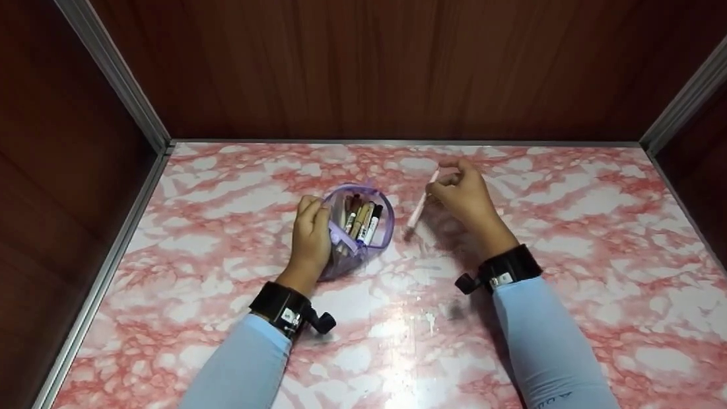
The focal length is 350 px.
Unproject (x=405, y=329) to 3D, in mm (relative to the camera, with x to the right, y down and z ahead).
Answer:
(70, 205, 560)

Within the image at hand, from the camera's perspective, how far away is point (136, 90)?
0.753 metres

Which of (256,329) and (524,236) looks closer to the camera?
(256,329)

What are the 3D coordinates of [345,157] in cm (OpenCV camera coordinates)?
(-4.1, -10.7, 80.3)

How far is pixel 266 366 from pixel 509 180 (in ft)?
1.977

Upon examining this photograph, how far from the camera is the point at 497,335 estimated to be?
553 mm

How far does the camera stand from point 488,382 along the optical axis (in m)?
0.511

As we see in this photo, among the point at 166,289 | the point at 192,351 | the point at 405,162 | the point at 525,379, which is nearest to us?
the point at 525,379

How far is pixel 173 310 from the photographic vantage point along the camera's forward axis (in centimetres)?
58.5

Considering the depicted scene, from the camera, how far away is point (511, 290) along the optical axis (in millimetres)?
501

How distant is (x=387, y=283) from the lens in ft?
2.007

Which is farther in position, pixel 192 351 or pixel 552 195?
pixel 552 195

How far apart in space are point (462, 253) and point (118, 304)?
61.5 cm

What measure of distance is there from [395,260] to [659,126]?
2.359 ft

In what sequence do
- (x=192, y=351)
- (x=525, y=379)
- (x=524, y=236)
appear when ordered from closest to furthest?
(x=525, y=379)
(x=192, y=351)
(x=524, y=236)

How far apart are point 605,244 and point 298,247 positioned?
575 mm

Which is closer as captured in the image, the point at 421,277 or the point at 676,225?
the point at 421,277

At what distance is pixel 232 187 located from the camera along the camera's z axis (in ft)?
2.458

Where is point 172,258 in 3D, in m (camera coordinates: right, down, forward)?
(-0.356, 0.101, 0.645)

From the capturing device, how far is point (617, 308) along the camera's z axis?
58.0 centimetres

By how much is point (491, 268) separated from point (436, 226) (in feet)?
0.630

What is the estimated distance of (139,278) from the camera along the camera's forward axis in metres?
0.621

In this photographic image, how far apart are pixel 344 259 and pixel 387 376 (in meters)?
0.196
